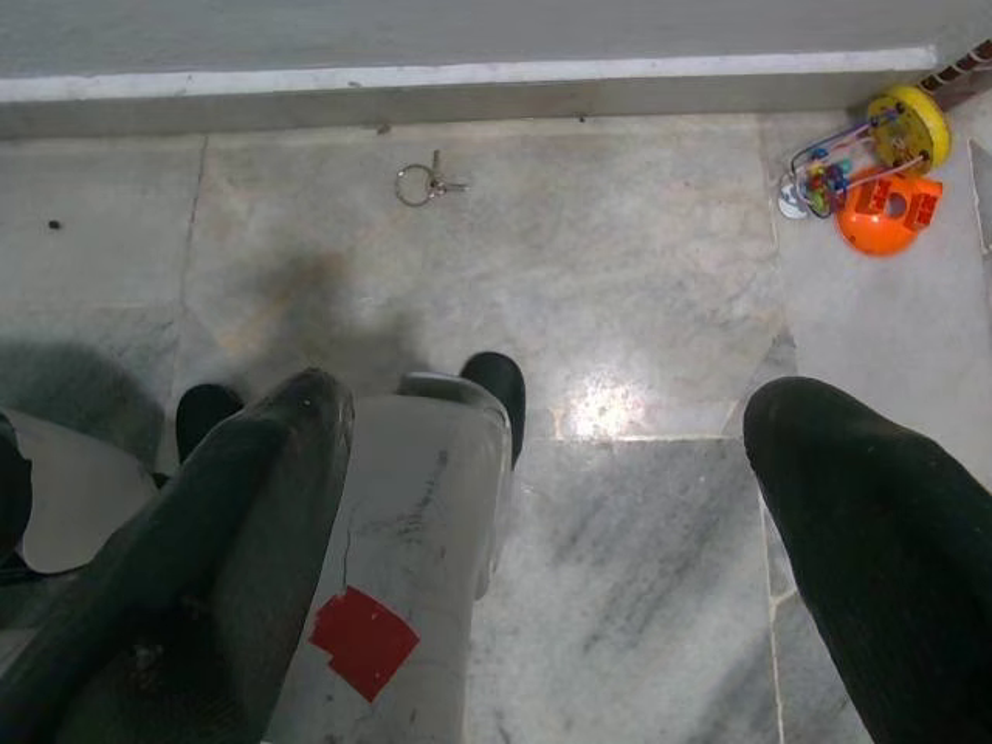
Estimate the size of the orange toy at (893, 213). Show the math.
Real size ≈ 7.7 cm
Opposite edges: (849, 197), (925, 226)
Apparent size = √((925 − 849)² + (226 − 197)²) = 81 px
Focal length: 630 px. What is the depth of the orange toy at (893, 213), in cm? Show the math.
Distance = focal length × real size ÷ apparent size = 630 × 7.7 ÷ 81 = 59.9 cm
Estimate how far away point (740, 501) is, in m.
0.63
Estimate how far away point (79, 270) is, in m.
0.63
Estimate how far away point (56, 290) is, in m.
0.63
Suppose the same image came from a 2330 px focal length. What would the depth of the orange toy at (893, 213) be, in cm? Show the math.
Distance = focal length × real size ÷ apparent size = 2330 × 7.7 ÷ 81 = 221.5 cm
